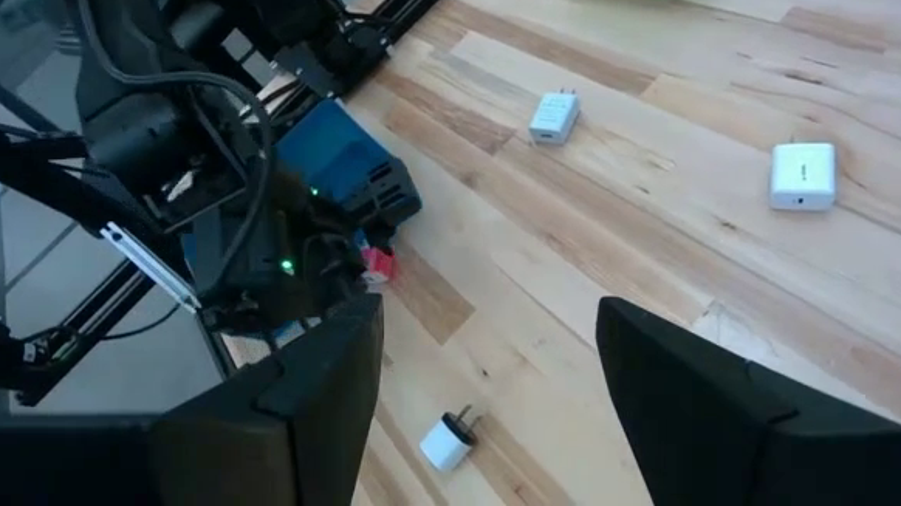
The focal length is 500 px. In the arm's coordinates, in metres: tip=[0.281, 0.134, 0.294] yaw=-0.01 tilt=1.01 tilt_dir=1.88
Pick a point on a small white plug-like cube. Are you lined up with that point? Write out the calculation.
Small white plug-like cube: at (804, 163)
Spot straight below the gripper: (663, 475)
Offset right in the image ≈ 0.149 m
Offset up in the image ≈ 0.202 m
Image right, in the arm's axes = (cos(yaw), sin(yaw)) = (cos(-0.01), sin(-0.01)) = (1.000, -0.010)
Image up, in the arm's axes = (-sin(yaw), cos(yaw)) = (0.010, 1.000)
Move = offset right × image right + offset up × image up = 0.149 × (1.000, -0.010) + 0.202 × (0.010, 1.000) = (0.151, 0.201) m
Target = tip + move = (0.281, 0.134) + (0.151, 0.201) = (0.432, 0.335) m
Distance to move = √(0.151² + 0.201²) = 0.251 m
Lined up (within 0.02 m)? 0.251 ≥ 0.02, so no
